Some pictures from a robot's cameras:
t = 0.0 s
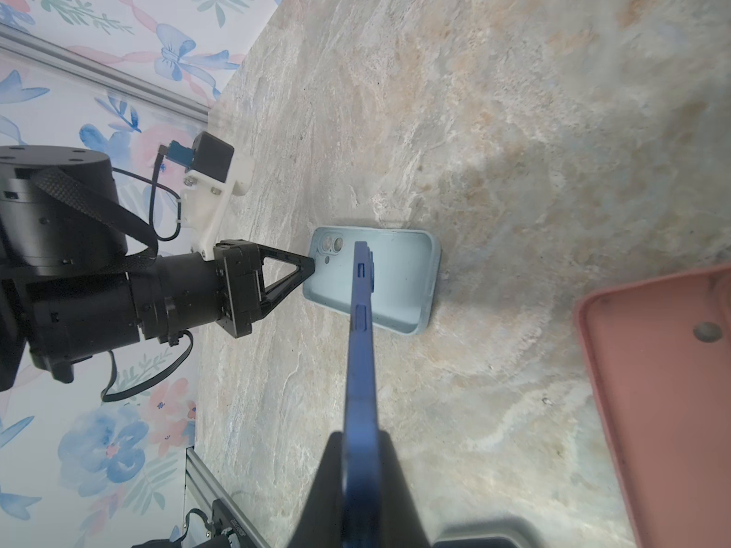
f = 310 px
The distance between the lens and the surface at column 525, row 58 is 0.191 m.
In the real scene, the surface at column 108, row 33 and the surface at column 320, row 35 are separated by 0.457 m, point to point.
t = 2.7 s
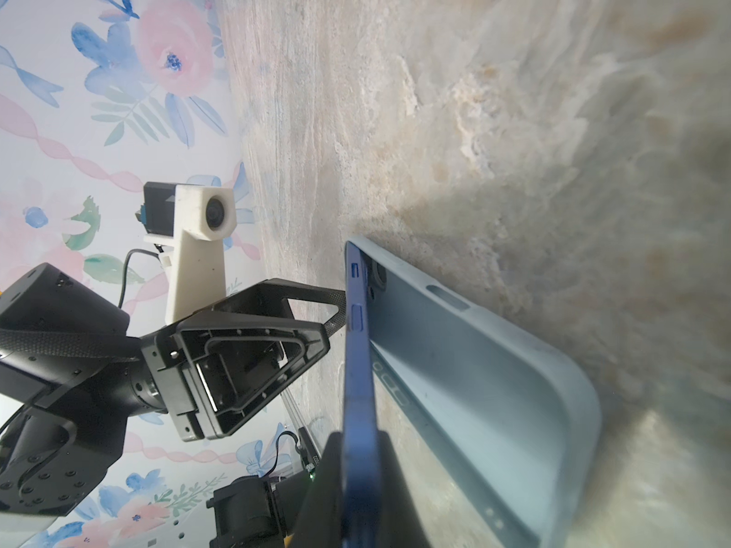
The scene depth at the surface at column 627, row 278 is 0.075 m.
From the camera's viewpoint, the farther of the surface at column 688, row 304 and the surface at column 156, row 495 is the surface at column 156, row 495.
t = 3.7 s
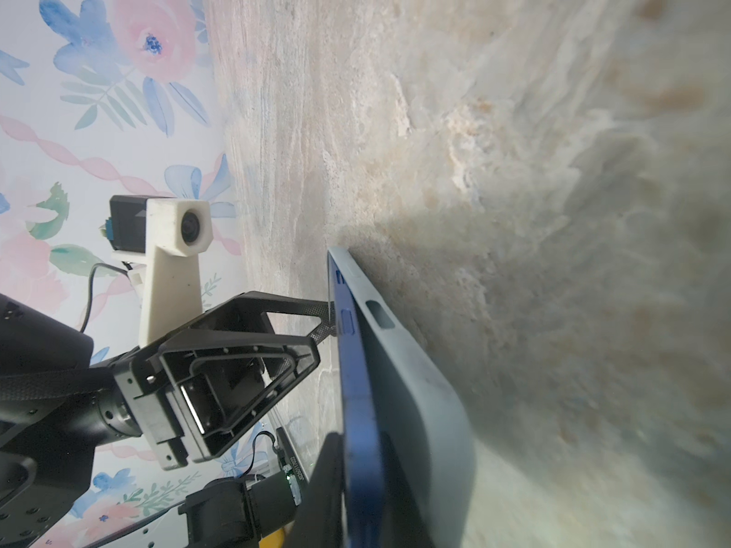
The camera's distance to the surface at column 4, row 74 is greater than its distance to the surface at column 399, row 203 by 0.290 m.
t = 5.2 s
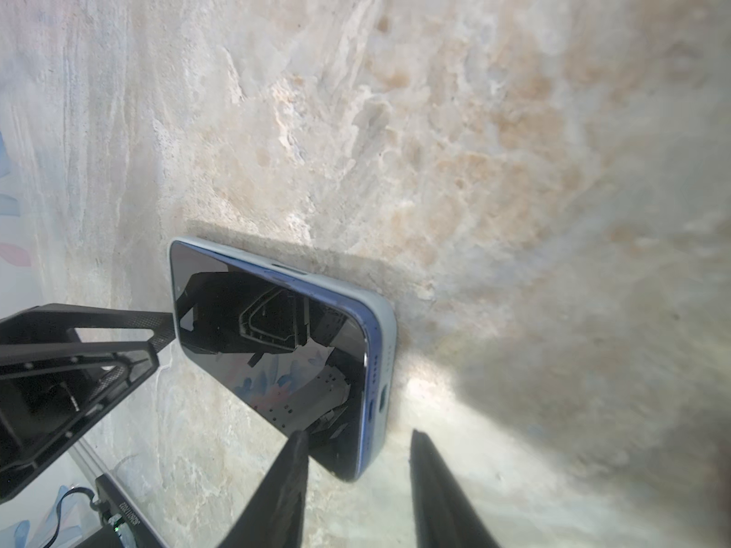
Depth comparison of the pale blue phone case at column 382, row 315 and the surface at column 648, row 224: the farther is the pale blue phone case at column 382, row 315.
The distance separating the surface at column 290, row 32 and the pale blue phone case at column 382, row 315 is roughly 0.109 m.
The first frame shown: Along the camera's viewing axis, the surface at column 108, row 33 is 0.534 m out.
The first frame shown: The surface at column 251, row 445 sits 0.435 m from the camera.
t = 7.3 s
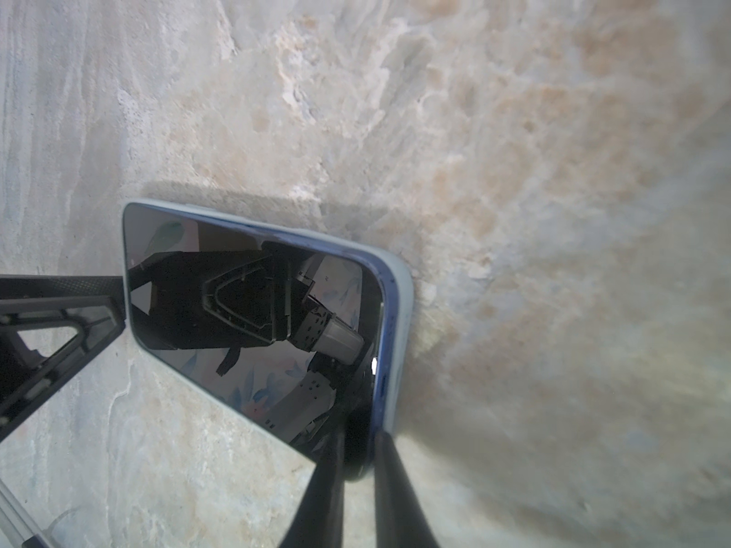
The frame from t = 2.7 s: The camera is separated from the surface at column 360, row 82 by 0.162 m.
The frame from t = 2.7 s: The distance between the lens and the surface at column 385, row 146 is 0.153 m.
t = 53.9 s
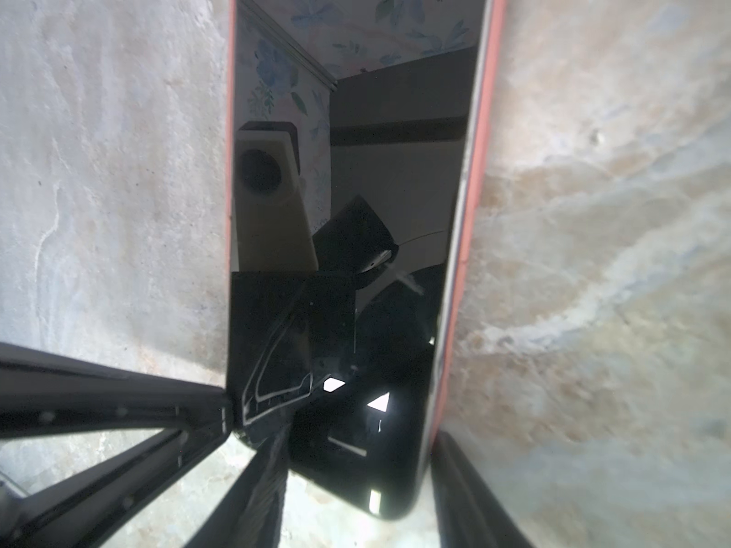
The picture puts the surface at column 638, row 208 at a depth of 0.069 m.
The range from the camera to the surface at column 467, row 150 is 0.077 m.
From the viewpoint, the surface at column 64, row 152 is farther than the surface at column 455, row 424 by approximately 0.053 m.
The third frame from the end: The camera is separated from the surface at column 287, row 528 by 0.069 m.
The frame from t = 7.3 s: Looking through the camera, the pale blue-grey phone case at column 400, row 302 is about 0.091 m away.
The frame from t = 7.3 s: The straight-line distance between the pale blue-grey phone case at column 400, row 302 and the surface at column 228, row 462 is 0.127 m.
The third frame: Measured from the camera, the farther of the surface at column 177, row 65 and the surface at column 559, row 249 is the surface at column 177, row 65.
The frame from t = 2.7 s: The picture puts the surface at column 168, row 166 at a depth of 0.557 m.
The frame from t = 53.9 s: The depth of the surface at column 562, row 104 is 0.071 m.
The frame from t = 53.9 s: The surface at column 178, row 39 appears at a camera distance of 0.109 m.
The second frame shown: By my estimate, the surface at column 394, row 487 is 0.069 m from the camera.
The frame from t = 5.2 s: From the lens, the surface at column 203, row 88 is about 0.155 m away.
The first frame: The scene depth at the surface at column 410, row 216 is 0.249 m.
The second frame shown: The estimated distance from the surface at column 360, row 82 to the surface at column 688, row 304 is 0.156 m.
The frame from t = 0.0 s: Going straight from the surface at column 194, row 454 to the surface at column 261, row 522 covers 0.324 m.
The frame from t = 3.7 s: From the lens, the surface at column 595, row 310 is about 0.079 m away.
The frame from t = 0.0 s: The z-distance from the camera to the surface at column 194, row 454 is 0.633 m.
